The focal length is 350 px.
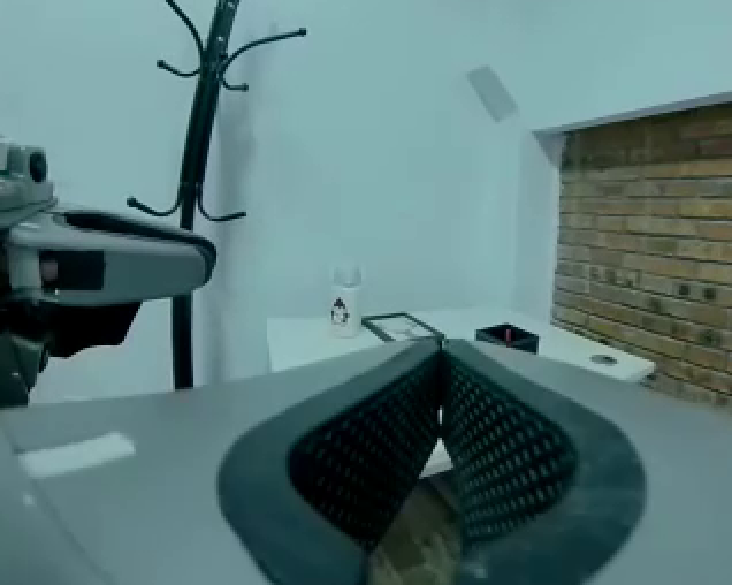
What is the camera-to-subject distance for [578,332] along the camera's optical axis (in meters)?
1.050

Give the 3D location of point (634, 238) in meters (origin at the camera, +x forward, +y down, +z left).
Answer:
(0.819, -0.111, -0.767)

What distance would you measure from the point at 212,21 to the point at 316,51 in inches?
13.43

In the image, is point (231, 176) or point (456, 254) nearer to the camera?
point (231, 176)

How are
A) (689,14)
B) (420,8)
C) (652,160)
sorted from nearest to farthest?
(689,14) < (652,160) < (420,8)

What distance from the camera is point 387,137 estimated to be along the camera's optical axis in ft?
3.227

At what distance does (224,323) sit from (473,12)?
131.7cm

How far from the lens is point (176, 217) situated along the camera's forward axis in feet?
2.753

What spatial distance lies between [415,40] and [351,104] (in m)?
0.330

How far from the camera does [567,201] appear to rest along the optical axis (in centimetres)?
103.1

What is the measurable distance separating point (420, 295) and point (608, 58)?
93.3 centimetres

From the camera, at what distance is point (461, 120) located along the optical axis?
1.041 meters

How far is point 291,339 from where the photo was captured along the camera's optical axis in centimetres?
82.8

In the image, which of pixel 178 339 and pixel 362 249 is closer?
pixel 178 339

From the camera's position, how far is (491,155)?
1.102 metres

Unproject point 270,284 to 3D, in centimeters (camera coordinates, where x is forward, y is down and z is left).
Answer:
(99.9, -1.6, 26.3)

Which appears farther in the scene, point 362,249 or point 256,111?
point 362,249

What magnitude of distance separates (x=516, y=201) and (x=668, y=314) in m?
0.577

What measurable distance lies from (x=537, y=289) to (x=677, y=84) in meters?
0.788

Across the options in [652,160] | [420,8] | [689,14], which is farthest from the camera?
[420,8]

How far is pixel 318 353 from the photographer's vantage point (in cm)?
77.0

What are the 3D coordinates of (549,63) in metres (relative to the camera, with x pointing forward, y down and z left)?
(0.850, -0.723, -0.582)

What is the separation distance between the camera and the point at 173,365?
0.799 m
